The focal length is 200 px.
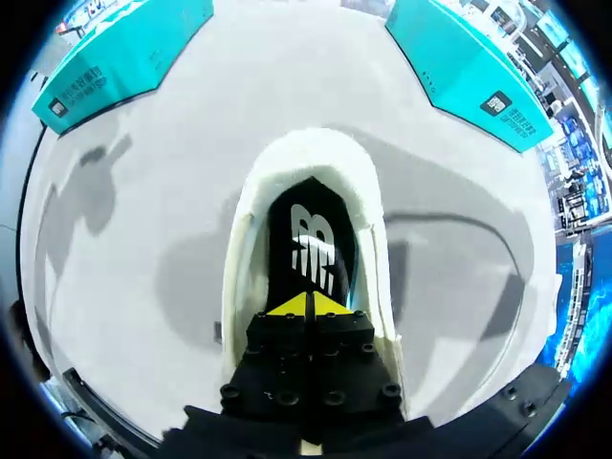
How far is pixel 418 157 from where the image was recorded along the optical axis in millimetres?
206

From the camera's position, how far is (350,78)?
0.219 metres

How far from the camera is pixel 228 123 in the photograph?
0.603ft

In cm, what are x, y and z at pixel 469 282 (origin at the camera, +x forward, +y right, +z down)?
(18.4, 19.5, 7.6)

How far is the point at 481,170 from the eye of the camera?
22.5cm

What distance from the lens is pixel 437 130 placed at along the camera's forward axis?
223 mm

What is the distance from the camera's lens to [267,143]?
0.184 meters

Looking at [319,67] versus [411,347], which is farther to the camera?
[319,67]

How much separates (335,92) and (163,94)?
235mm

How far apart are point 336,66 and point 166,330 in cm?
37.3

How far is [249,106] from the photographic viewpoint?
19.1 cm

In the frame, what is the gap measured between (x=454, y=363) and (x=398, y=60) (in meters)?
0.478

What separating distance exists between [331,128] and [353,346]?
19.5cm

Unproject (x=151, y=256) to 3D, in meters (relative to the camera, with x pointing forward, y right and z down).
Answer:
(0.148, -0.152, 0.034)

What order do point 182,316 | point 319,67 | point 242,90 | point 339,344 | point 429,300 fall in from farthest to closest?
point 319,67, point 242,90, point 429,300, point 182,316, point 339,344

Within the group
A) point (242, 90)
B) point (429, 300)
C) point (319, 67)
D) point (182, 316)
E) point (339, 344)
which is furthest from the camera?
point (319, 67)

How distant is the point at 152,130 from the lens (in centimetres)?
17.1

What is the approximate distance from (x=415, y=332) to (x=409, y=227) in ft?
0.362

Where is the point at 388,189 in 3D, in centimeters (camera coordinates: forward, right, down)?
(19.1, 7.8, -3.1)

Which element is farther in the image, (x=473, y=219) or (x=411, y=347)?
(x=473, y=219)

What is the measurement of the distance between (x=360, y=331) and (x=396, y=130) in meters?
0.222

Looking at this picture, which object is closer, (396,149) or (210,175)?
(210,175)

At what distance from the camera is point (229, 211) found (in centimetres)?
16.7
